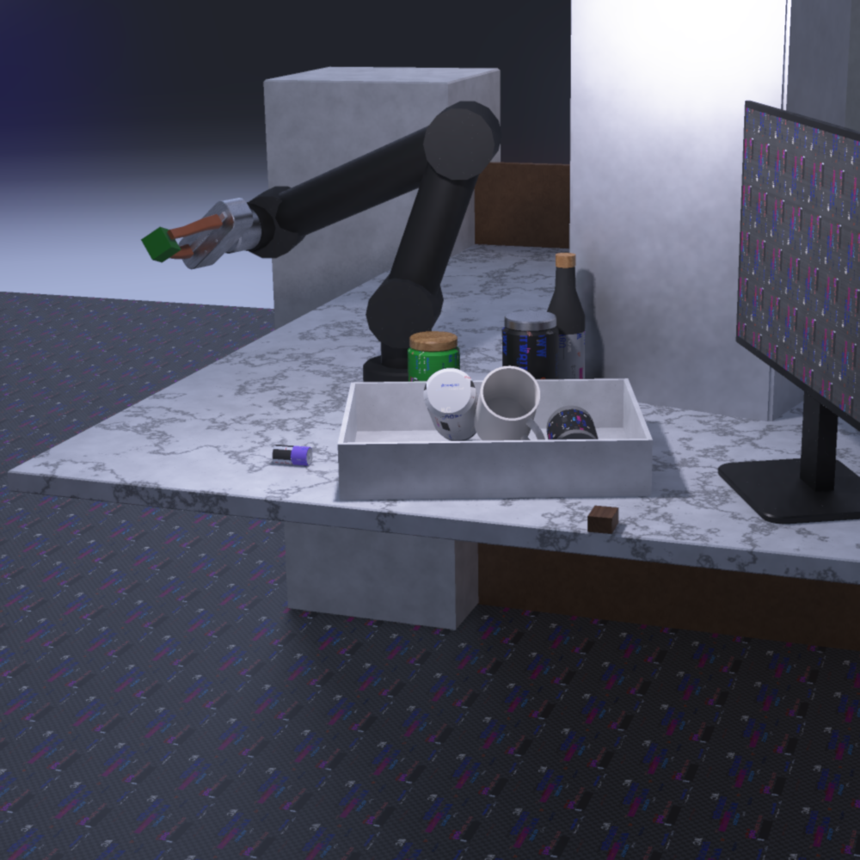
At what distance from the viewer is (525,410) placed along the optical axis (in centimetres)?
220.6

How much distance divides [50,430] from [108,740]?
7.722ft

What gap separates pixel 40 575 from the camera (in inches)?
170.06

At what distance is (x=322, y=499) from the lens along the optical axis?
6.938ft

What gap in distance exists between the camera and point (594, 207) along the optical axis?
247.6 centimetres

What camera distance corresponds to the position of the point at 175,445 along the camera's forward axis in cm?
234.8

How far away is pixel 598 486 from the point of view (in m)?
2.101

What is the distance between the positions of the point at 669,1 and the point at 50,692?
213.5 centimetres

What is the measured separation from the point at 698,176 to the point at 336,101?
1461mm

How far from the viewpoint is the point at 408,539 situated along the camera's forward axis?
3.903m

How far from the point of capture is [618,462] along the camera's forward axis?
2.091 metres

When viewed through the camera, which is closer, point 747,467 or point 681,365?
point 747,467

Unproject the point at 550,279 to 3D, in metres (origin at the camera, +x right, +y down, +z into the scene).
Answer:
(0.251, -0.312, 3.417)

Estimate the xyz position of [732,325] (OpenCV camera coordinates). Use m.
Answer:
(0.442, -0.153, 2.403)

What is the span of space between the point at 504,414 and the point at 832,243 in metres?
0.497

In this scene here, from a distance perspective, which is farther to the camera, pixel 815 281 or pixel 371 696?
pixel 371 696

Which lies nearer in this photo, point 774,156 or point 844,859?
point 774,156
